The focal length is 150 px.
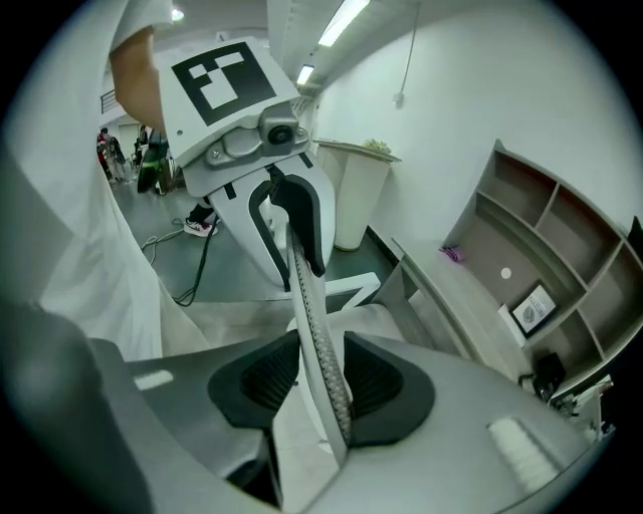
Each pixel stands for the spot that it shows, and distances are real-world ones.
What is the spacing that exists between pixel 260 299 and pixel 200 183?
0.810 metres

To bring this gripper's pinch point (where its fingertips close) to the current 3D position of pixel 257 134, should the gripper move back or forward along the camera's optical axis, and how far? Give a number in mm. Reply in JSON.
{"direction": "back", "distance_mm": 19}

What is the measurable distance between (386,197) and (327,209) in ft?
4.435

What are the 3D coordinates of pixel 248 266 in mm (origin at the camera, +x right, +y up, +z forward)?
(-478, -60, 952)

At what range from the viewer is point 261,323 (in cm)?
92.2

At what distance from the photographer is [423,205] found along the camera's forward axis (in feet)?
2.916

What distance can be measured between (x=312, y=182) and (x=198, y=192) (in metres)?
0.090

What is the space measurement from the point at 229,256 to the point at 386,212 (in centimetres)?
131.7

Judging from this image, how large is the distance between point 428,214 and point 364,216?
44.4 centimetres

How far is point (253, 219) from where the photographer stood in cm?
10.7

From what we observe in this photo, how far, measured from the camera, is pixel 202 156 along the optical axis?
82 mm

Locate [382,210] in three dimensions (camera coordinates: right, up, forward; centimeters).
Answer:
(56.6, 43.5, 130.8)

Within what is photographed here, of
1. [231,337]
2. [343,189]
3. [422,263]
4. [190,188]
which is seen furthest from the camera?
[343,189]

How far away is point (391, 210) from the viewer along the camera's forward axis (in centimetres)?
119.3

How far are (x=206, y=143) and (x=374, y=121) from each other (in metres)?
1.915

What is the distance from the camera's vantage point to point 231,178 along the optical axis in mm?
96

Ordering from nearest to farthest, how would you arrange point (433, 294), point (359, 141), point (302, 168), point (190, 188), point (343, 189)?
point (190, 188) → point (302, 168) → point (433, 294) → point (343, 189) → point (359, 141)

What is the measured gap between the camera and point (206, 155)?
81mm

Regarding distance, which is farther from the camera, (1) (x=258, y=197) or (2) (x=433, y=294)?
(2) (x=433, y=294)

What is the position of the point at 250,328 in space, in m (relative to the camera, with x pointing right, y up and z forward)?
(-0.458, -0.466, 0.890)

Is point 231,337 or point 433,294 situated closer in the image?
point 433,294

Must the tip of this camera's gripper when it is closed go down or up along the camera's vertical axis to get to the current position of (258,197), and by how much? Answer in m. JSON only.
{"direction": "up", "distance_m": 0.100}

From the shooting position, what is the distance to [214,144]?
0.260ft

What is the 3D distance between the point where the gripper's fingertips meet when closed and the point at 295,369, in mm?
34

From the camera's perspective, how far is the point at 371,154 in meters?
0.759

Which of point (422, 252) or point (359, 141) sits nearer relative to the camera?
point (422, 252)

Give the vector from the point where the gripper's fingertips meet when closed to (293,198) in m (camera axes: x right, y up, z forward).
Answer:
(-0.020, 0.112, 0.037)
